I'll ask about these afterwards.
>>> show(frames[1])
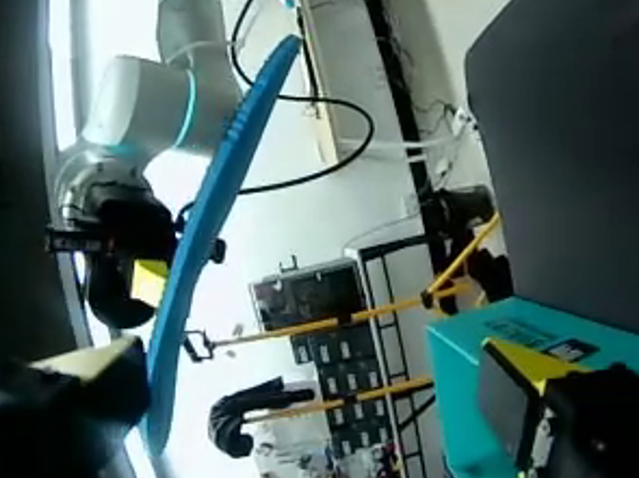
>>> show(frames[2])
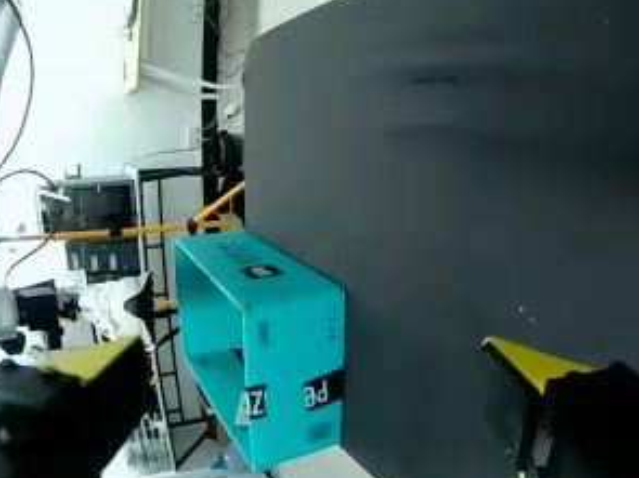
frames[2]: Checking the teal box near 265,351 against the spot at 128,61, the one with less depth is the teal box near 265,351.
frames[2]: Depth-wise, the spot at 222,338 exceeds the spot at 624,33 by 2.4ft.
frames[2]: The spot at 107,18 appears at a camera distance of 8.9ft.
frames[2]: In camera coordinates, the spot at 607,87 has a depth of 0.9ft.
